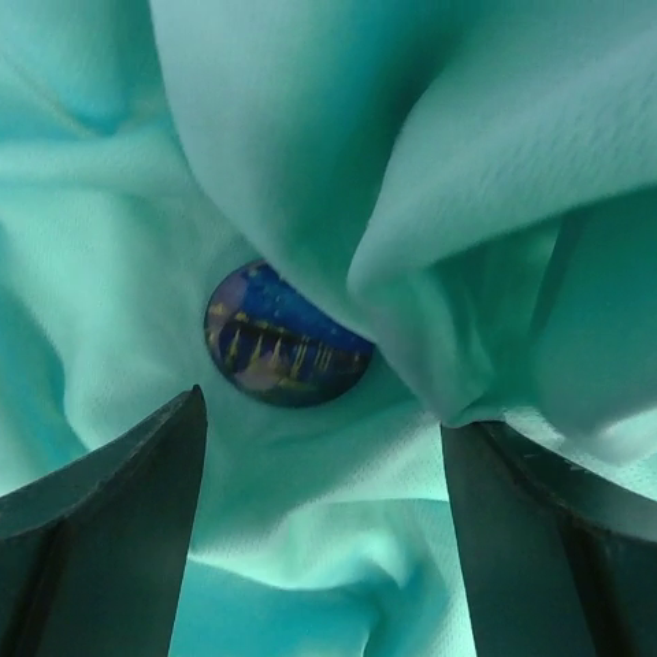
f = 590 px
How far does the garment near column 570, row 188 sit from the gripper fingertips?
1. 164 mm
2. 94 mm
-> 2
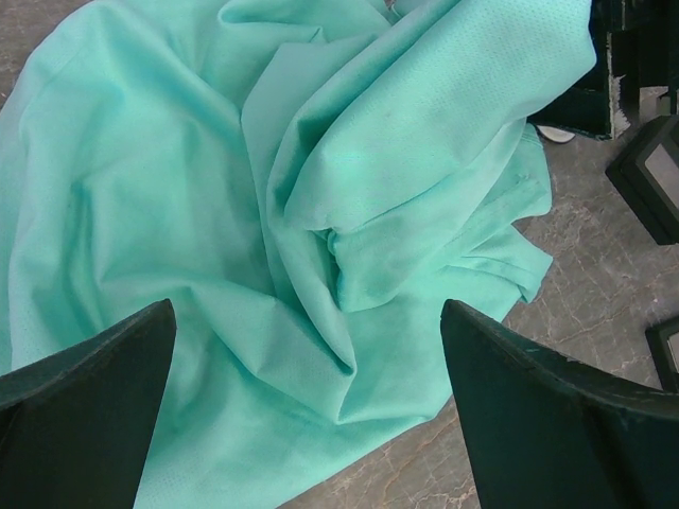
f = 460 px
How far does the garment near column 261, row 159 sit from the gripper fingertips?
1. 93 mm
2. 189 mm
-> 1
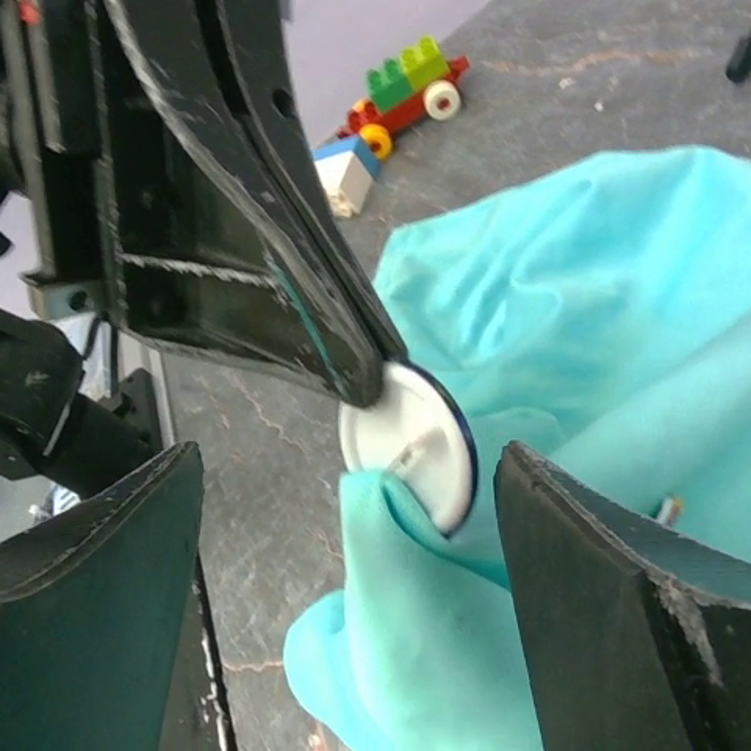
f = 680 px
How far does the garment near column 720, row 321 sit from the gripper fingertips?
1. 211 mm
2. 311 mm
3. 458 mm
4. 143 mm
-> 1
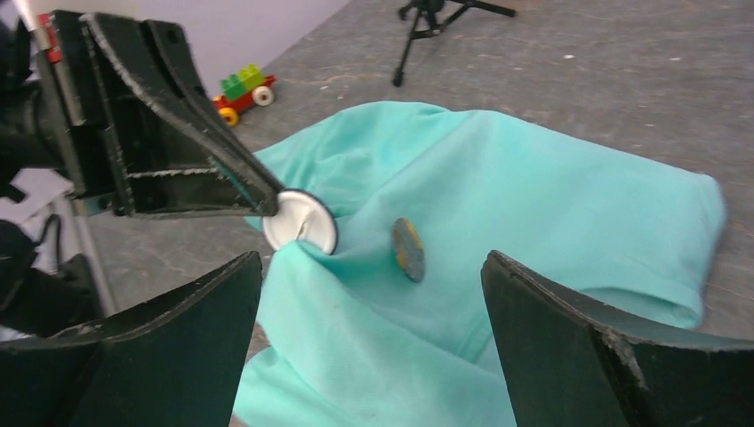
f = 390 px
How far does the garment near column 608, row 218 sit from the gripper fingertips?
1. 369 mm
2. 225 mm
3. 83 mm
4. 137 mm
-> 2
